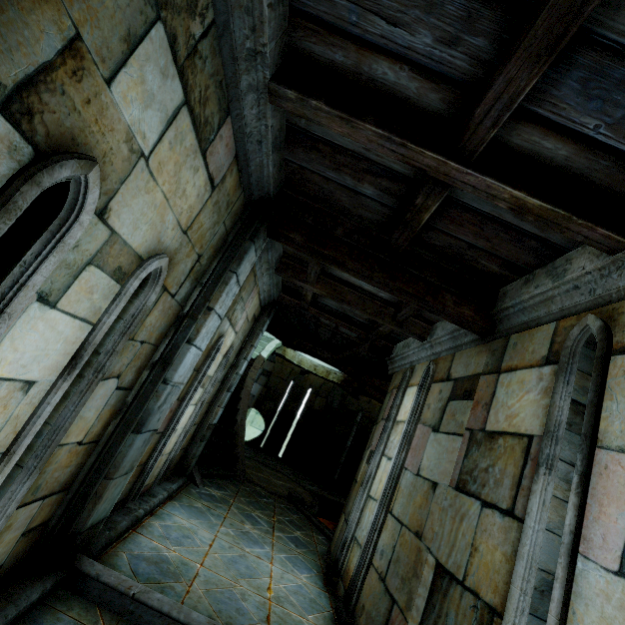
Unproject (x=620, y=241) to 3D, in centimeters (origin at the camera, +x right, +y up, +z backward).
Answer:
(219, 51, -229)

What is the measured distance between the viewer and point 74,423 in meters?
2.27

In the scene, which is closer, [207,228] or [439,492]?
[207,228]

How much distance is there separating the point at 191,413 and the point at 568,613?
4.93 m

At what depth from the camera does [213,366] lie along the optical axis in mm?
5281

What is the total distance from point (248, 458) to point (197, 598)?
8.60m

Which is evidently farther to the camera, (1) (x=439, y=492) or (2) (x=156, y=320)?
(1) (x=439, y=492)

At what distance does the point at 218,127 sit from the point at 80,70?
117 cm

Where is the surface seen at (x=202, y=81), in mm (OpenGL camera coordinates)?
(-672, 1405, -1954)

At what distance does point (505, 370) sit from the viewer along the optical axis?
332cm

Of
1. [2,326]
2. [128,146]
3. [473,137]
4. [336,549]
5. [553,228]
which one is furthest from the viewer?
[336,549]

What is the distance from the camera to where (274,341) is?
1210 centimetres

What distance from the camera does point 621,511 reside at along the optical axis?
1.77 meters

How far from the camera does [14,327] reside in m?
1.48

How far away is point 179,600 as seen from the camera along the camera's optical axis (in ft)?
10.3

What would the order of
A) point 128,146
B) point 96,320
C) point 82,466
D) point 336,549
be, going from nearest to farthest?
point 128,146 → point 96,320 → point 82,466 → point 336,549

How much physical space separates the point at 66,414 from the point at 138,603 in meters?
1.93

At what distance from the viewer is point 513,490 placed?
8.28ft

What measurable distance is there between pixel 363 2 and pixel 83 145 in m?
1.83

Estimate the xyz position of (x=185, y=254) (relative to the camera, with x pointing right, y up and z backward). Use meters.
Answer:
(-1.08, 0.49, -2.70)

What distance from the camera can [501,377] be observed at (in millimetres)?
3328

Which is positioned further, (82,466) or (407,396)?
(407,396)

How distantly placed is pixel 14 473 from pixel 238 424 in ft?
25.0
